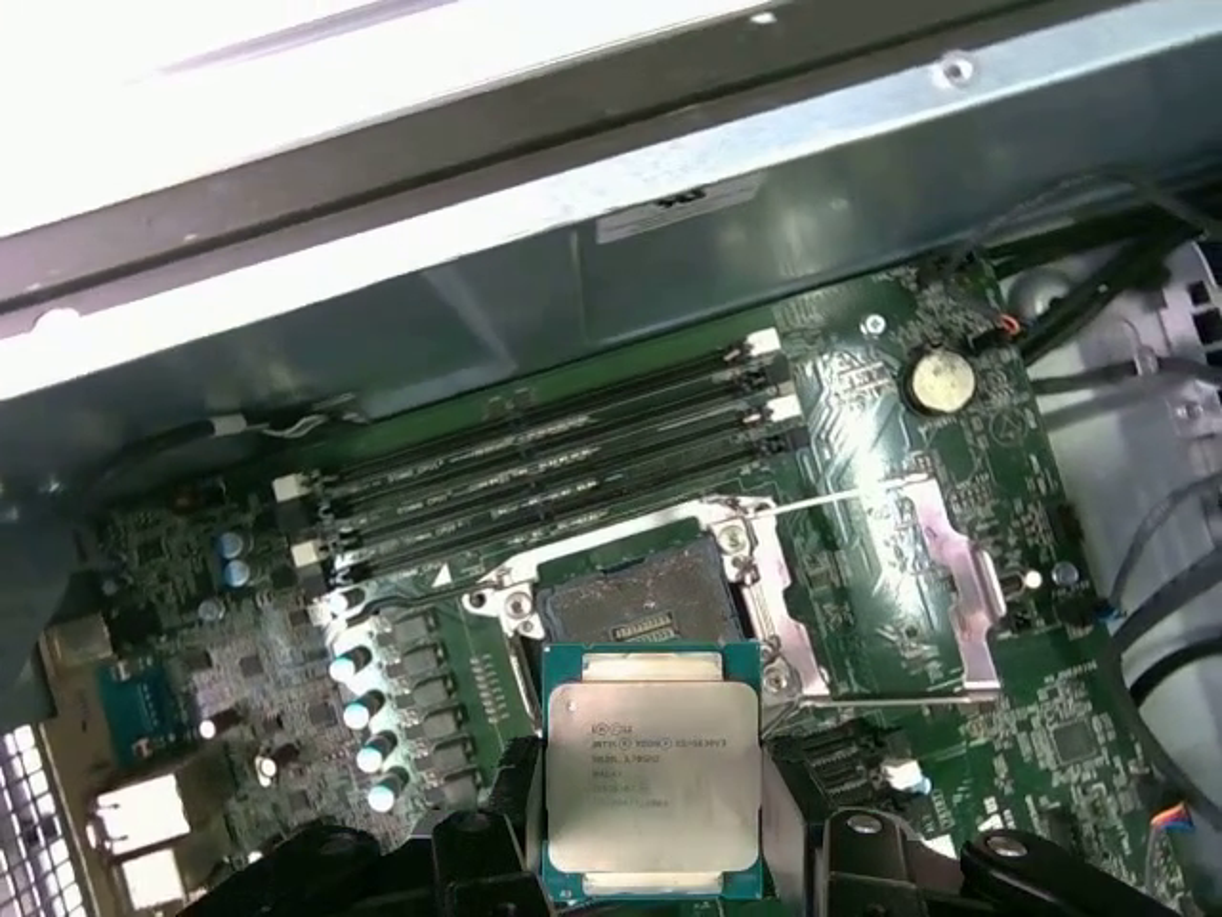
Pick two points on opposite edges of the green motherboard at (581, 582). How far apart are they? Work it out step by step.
True span ≈ 31.3 cm
Edge pixels: (104, 589), (1087, 575)
Apparent span = √((1087 - 104)² + (589 - 575)²) = 983 px
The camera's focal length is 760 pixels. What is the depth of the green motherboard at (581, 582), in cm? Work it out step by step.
Distance = focal length · true span / apparent span = 760 · 31.3 / 983 = 24.2 cm
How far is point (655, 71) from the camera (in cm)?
9.1
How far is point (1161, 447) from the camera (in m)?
0.259
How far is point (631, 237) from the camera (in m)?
0.143
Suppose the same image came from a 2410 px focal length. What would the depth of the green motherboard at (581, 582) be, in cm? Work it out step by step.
Distance = focal length · true span / apparent span = 2410 · 31.3 / 983 = 76.7 cm
